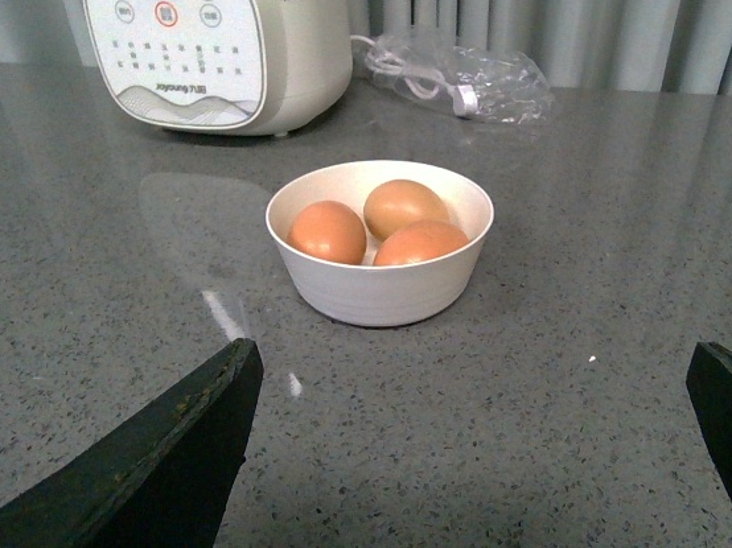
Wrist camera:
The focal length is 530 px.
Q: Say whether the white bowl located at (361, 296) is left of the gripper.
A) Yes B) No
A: A
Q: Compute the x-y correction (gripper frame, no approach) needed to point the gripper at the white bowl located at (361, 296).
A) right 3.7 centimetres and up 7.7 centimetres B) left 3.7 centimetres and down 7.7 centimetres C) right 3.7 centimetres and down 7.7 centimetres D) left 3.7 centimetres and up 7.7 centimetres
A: B
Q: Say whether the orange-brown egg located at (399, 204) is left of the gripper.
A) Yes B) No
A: A
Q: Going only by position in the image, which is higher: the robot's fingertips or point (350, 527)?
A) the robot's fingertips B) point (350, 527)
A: A
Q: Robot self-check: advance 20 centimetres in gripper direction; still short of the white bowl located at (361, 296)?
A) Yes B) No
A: B
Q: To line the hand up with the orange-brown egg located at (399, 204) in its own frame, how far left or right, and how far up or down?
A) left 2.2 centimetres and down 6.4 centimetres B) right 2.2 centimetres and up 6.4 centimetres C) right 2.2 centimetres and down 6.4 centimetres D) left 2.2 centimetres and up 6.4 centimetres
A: A
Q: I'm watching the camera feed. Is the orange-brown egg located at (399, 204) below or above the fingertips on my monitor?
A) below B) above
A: B
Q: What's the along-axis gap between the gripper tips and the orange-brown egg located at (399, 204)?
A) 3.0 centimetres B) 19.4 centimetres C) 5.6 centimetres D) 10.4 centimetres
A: B
